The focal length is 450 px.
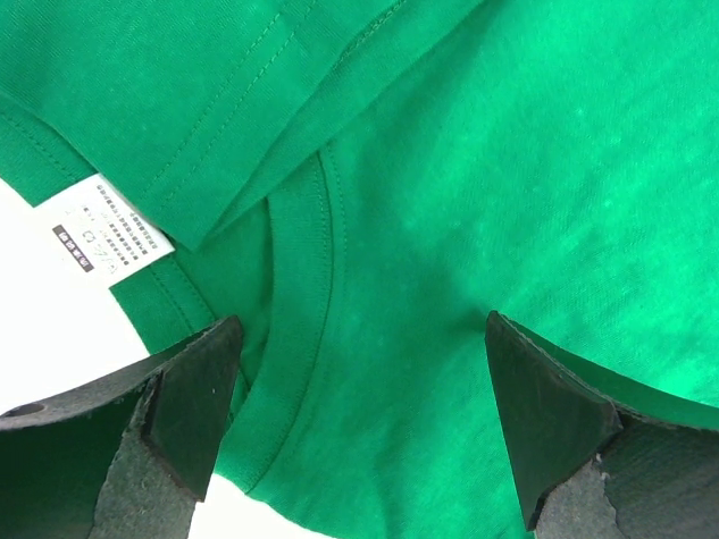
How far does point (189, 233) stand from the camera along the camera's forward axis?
128 millimetres

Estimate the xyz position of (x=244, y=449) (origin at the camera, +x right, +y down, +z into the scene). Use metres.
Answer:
(-0.039, 0.061, 0.151)

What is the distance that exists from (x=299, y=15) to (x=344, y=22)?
0.47 inches

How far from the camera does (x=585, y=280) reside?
155mm

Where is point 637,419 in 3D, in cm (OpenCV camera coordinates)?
(4.2, 2.3, 6.5)

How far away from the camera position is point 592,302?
0.157m

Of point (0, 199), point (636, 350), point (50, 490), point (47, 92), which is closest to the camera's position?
point (50, 490)

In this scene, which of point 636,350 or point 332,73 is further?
point 636,350

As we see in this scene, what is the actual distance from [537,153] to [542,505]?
10.0 cm

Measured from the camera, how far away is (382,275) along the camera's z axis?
14.6cm

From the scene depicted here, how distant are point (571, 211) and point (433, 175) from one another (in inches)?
1.94

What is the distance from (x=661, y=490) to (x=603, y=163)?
112mm

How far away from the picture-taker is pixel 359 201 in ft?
0.456

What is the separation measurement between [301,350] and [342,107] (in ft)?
0.248

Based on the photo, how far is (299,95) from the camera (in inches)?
4.75

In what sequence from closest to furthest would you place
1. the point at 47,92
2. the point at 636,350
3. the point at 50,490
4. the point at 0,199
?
the point at 50,490 < the point at 47,92 < the point at 0,199 < the point at 636,350

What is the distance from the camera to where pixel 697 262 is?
0.156 meters

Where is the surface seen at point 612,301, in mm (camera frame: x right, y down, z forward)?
(91, 11, 158)

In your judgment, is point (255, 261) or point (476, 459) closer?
point (255, 261)

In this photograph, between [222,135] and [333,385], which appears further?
[333,385]

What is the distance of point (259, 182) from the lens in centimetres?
13.1

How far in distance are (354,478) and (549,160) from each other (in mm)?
133

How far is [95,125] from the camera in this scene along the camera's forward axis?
0.119 meters
